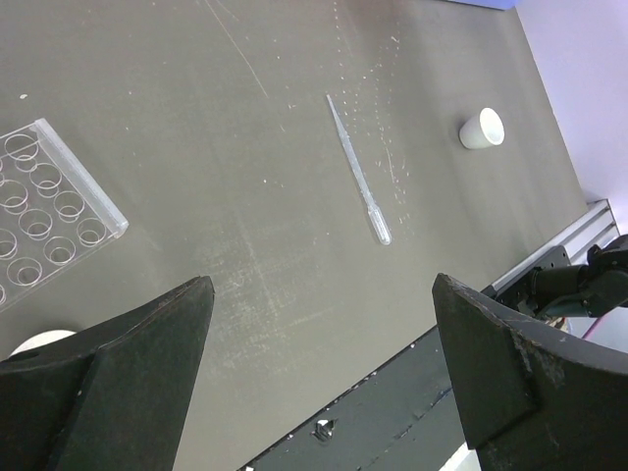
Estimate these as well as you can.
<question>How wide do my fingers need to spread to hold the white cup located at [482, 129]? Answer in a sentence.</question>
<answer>Side to side, the width of the white cup located at [482, 129] is about 5.3cm.</answer>
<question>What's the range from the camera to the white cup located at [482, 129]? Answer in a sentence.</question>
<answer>The estimated depth of the white cup located at [482, 129] from the camera is 44.3cm.</answer>
